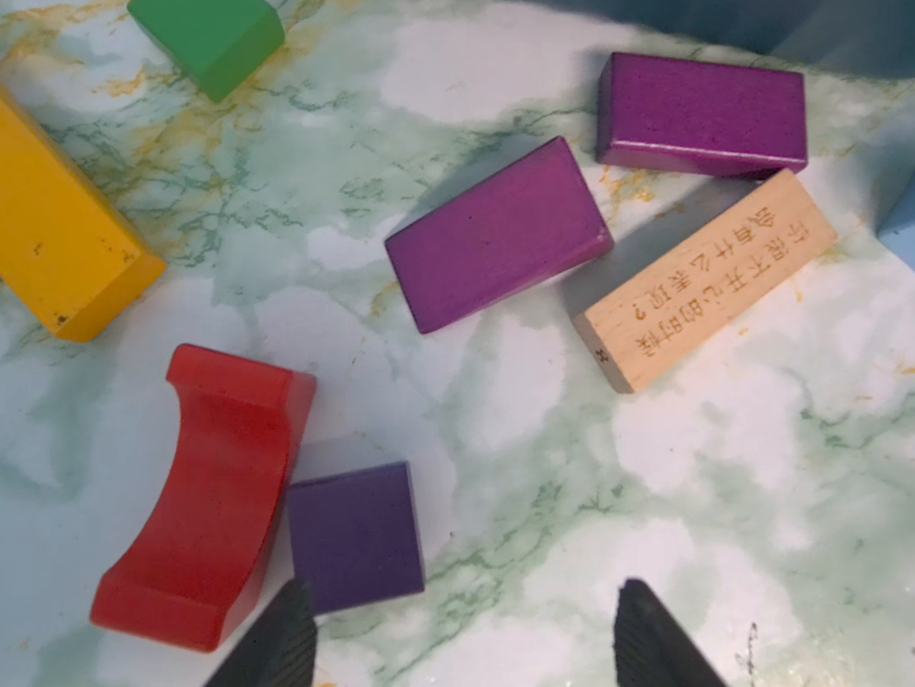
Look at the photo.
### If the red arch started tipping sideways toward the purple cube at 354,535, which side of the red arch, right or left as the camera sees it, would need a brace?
right

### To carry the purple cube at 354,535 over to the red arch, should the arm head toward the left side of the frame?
yes

